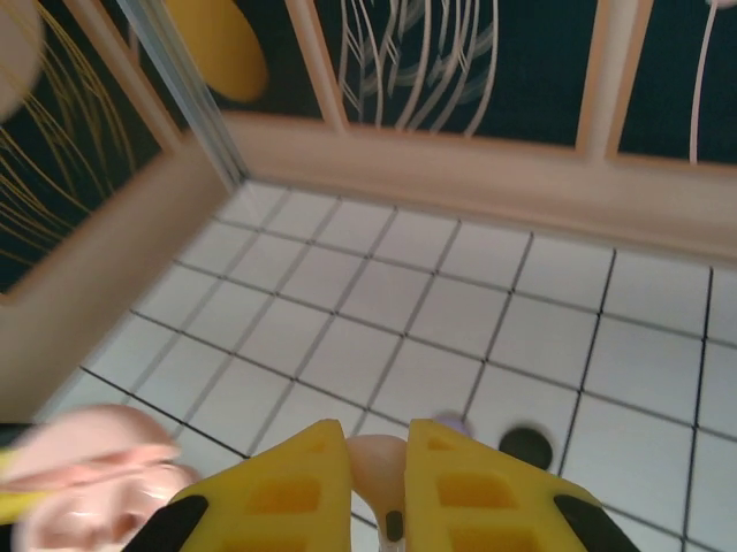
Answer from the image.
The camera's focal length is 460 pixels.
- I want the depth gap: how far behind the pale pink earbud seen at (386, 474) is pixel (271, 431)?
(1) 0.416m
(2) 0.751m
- 1
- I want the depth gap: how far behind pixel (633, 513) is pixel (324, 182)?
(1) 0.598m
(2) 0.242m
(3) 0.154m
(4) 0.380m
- 4
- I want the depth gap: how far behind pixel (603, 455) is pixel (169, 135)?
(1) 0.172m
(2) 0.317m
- 2
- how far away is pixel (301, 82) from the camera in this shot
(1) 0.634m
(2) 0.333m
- 1
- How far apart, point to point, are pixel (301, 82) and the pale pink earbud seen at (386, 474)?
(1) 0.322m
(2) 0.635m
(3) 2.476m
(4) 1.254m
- 2
